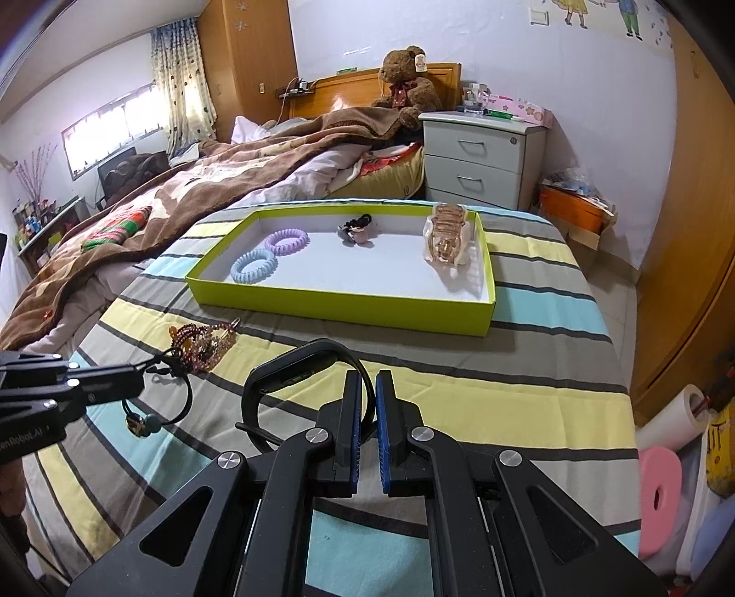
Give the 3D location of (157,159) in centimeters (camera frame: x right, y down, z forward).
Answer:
(-180.0, -129.7, 169.6)

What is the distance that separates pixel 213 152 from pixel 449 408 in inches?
85.02

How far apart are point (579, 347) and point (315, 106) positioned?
2.188 m

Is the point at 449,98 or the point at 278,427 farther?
the point at 449,98

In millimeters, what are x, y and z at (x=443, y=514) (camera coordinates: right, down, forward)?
(17, 46, 49)

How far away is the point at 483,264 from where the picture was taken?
0.229 m

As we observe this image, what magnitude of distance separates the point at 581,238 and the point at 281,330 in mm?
1136

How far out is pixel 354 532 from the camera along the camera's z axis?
11.2 centimetres

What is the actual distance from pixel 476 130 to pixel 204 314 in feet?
3.115

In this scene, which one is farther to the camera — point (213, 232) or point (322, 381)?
point (213, 232)

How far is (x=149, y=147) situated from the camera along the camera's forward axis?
5.516ft

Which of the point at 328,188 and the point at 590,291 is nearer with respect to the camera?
the point at 590,291

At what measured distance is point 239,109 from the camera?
160.8 cm

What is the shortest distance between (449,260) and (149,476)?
29.0cm

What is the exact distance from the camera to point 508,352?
183 mm

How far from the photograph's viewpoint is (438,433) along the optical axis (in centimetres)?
7.9

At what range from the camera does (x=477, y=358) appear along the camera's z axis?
18.4 centimetres

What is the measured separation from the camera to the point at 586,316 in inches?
7.68

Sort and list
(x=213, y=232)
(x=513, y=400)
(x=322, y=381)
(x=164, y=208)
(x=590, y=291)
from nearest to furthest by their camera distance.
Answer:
(x=513, y=400) < (x=322, y=381) < (x=590, y=291) < (x=213, y=232) < (x=164, y=208)

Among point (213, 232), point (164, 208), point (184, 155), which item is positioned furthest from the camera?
point (184, 155)

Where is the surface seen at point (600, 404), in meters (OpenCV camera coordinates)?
(0.162, 0.066, 0.136)

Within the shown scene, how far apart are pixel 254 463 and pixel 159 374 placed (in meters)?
0.184

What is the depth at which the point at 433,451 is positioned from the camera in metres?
0.071
